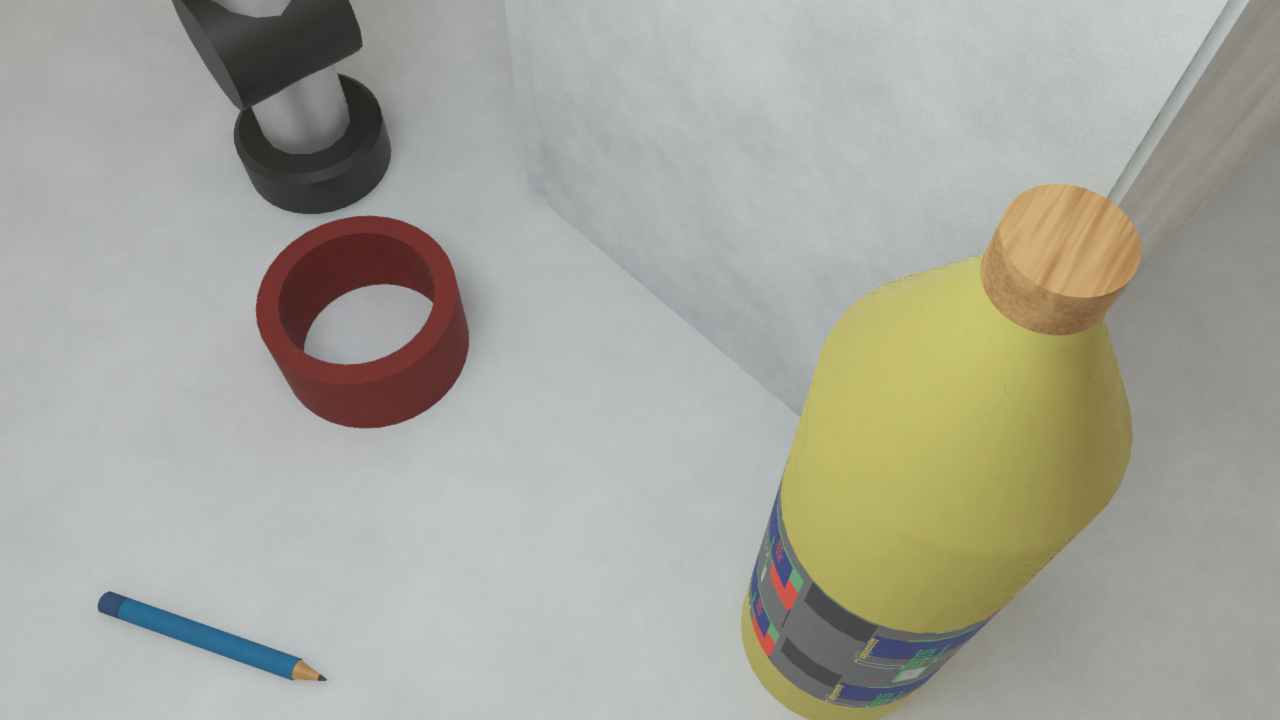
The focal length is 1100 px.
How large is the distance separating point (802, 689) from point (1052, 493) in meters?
0.210

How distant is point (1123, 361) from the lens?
0.581 m

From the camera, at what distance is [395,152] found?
645 millimetres

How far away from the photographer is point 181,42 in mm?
685

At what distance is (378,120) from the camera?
614 millimetres

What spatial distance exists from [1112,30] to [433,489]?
0.373 m

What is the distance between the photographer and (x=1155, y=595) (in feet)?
1.705

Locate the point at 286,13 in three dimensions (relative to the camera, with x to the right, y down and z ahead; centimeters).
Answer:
(-16.7, -16.4, 52.2)

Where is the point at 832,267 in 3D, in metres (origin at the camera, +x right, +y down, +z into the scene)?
(0.079, -0.038, 0.451)

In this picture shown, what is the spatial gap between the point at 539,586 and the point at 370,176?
253 millimetres

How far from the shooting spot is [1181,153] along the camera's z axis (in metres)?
0.359

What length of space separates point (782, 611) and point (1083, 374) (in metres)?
0.184

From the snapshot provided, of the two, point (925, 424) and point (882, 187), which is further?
point (882, 187)

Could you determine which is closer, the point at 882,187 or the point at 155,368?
the point at 882,187

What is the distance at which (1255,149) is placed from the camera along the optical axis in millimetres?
645

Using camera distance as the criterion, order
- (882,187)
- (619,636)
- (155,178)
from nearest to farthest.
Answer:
(882,187), (619,636), (155,178)

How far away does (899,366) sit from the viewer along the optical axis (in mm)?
278
